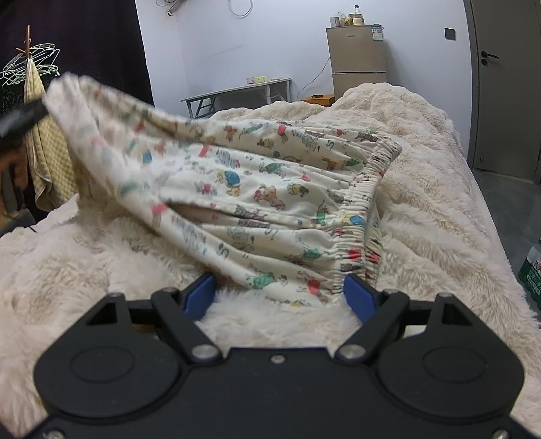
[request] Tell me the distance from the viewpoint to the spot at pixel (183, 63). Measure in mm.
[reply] about 2212 millimetres
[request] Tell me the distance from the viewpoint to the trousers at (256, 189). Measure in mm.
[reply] about 181 millimetres
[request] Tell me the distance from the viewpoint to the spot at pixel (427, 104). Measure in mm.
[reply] about 604 millimetres
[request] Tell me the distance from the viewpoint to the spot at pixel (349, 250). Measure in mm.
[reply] about 155 millimetres
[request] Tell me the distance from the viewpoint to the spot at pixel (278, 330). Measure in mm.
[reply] about 118 millimetres
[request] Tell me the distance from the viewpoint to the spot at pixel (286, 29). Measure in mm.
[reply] about 1672 millimetres
